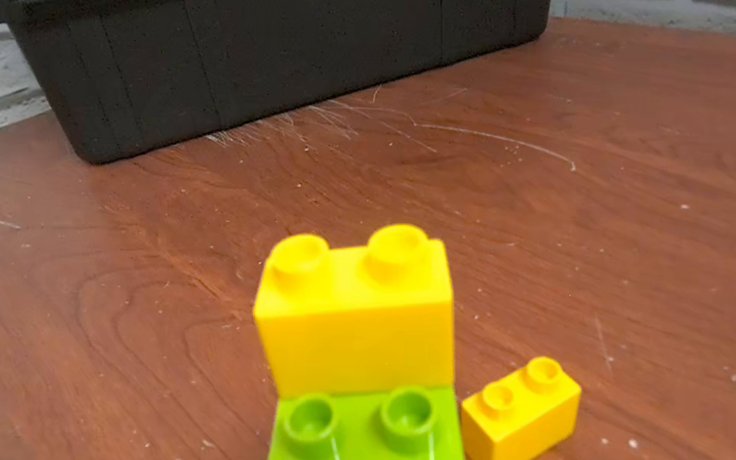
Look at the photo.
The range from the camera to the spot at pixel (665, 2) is 20.4 inches.
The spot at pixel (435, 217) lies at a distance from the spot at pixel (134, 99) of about 8.7 inches.
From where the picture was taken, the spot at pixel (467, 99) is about 15.1 inches away.
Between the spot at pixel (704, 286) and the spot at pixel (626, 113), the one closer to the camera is the spot at pixel (704, 286).
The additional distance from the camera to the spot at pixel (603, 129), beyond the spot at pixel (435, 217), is 2.4 inches.
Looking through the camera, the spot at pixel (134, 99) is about 14.0 inches away.
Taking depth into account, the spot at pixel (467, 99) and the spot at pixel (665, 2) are 10.8 inches apart.
